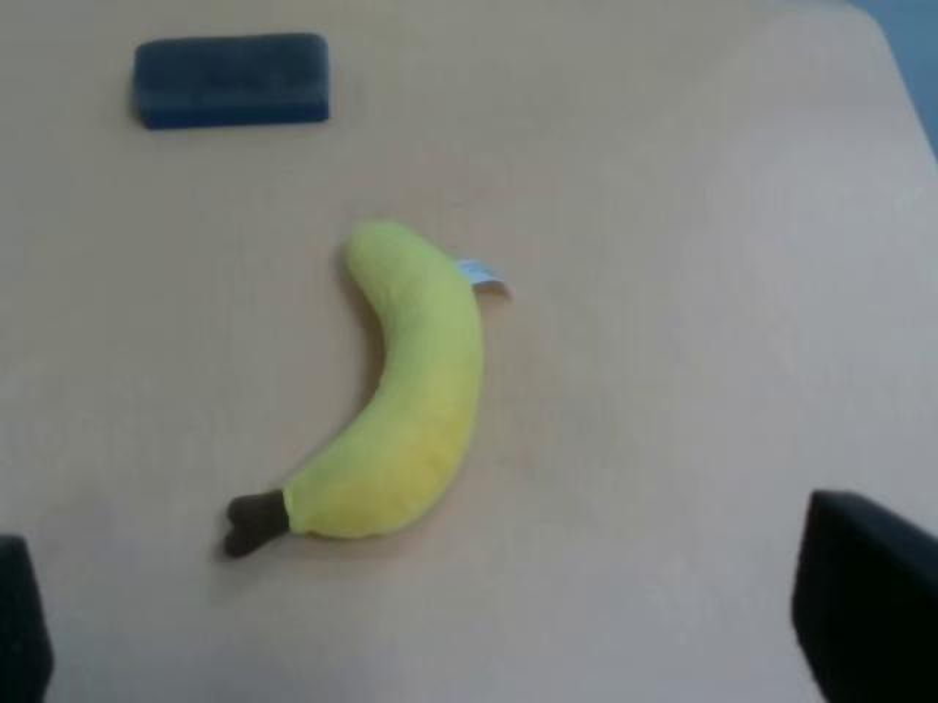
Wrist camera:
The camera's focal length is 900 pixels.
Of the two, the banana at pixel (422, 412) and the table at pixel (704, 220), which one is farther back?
It would be the table.

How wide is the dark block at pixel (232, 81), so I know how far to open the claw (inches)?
I'd say 2.1in.

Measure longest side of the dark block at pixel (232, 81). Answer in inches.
4.3in end to end.

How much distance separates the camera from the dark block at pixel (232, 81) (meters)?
Around 0.515m.

